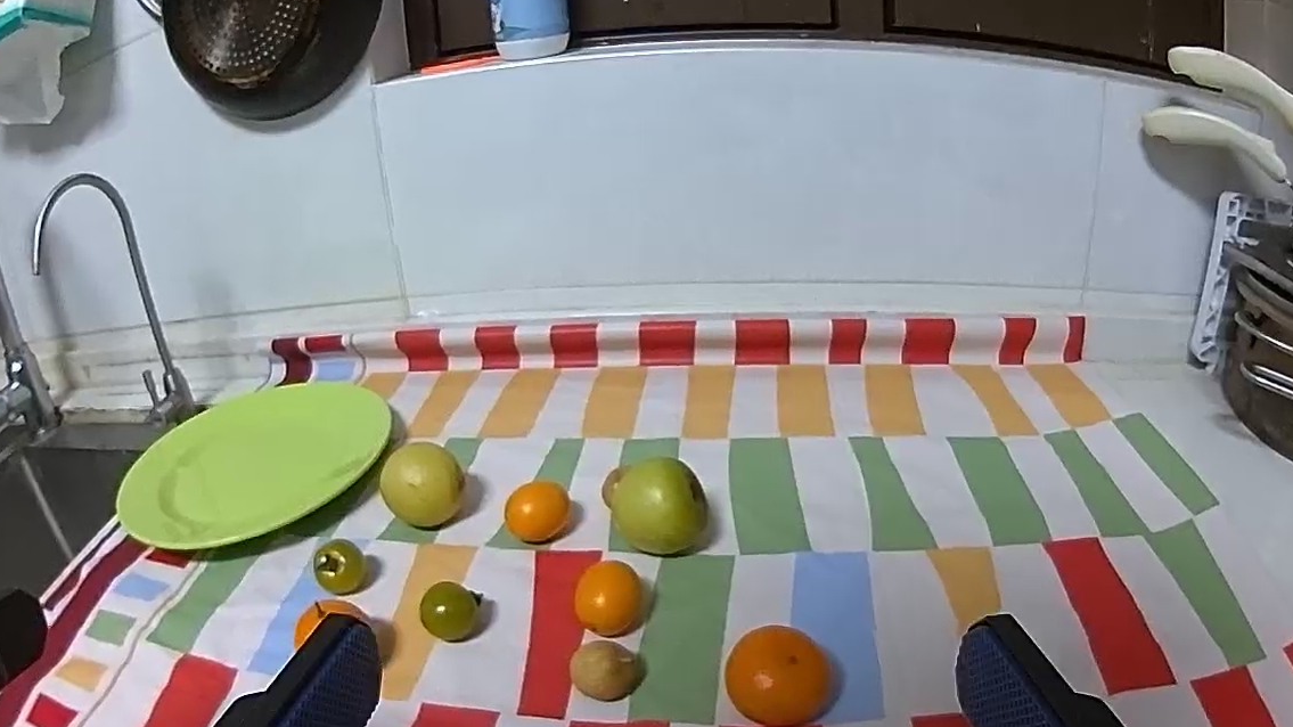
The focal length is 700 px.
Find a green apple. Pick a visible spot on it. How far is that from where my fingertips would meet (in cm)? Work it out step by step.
Where the fingertips would meet: pixel (674, 604), depth ≈ 12.9 cm
Green apple: pixel (660, 506), depth ≈ 34.3 cm
Forward = object depth − fingertip depth = 34.3 − 12.9 = 21.4 cm
Right of the fingertips ≈ -0.5 cm
Down from the fingertips ≈ 1.1 cm
Straight-line distance = √(forward² + right² + down²) = √(21.4² + (-0.5)² + 1.1²) = 21.4 cm
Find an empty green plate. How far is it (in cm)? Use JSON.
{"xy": [258, 466], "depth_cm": 44.6}
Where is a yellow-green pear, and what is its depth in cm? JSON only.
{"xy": [423, 483], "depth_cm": 37.2}
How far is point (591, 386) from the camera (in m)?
0.54
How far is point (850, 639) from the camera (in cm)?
30.3
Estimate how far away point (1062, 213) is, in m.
0.49
